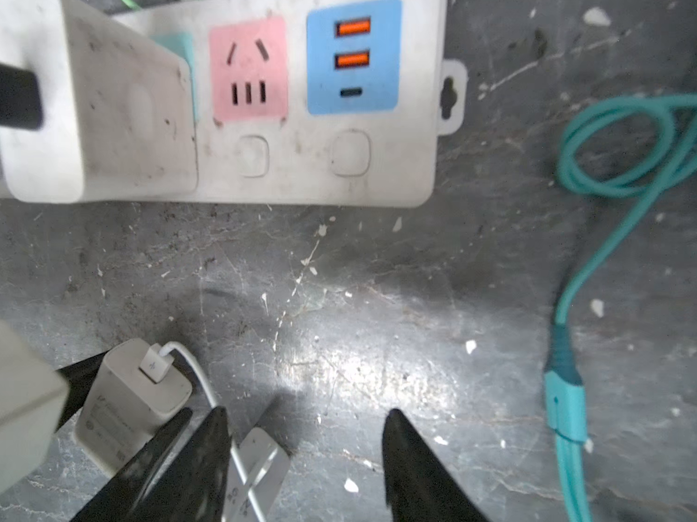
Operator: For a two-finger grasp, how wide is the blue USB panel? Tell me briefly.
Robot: In reality, the blue USB panel is 3.4 centimetres wide.
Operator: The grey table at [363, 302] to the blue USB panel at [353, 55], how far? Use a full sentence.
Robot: In the real scene, the grey table and the blue USB panel are separated by 10.2 centimetres, point to point.
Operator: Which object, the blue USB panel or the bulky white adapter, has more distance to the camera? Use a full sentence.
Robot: Of the pair the blue USB panel and the bulky white adapter, the one farther out is the blue USB panel.
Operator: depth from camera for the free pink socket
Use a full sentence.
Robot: In camera coordinates, the free pink socket has a depth of 12.5 centimetres.
